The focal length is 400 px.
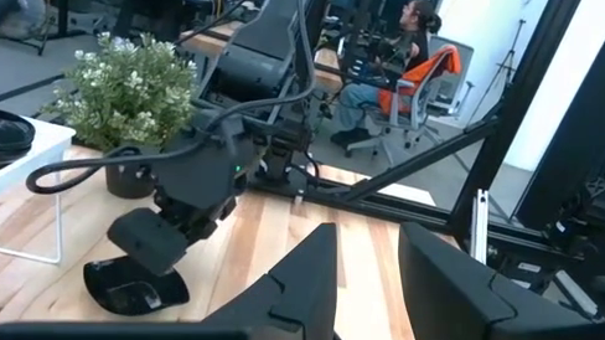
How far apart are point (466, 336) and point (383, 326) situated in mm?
471

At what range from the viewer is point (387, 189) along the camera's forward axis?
0.85m

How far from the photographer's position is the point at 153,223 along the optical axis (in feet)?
1.28

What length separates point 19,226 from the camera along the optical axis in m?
0.50

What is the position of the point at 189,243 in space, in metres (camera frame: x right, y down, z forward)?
(-0.112, 0.074, 0.409)

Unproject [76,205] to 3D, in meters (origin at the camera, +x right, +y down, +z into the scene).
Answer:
(-0.307, 0.048, 0.569)

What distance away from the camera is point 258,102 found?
0.38 m

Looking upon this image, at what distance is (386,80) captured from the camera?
2.91 m

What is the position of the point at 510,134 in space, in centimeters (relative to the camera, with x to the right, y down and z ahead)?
(36.5, -6.2, 67.8)

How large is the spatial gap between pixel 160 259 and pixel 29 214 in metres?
0.27

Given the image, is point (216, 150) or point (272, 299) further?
point (216, 150)

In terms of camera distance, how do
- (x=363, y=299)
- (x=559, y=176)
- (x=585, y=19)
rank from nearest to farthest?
(x=363, y=299) < (x=559, y=176) < (x=585, y=19)

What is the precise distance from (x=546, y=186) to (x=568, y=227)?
2.30m

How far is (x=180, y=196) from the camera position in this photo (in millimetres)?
353

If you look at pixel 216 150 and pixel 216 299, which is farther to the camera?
pixel 216 299

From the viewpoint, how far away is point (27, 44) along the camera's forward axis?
3.79 meters

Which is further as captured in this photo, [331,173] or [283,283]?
[331,173]

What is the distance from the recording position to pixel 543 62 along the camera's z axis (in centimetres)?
62.8

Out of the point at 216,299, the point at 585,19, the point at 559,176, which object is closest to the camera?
the point at 216,299

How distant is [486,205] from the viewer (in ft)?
2.34

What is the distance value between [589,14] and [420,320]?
4.17 m

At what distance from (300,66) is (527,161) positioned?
3785 mm

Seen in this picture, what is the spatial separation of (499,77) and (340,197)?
13.491 feet
